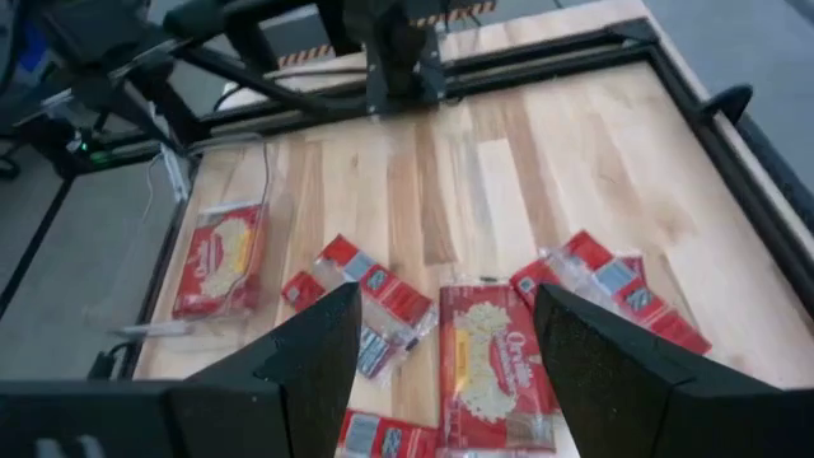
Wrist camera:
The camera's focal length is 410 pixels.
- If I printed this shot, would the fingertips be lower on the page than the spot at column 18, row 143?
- Yes.
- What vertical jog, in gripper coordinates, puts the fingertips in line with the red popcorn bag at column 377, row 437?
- 26.7 cm down.
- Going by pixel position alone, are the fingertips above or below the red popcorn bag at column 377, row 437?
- Above.
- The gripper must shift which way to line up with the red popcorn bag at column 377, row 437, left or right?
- Left.
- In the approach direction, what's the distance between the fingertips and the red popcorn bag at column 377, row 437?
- Roughly 20.1 cm.
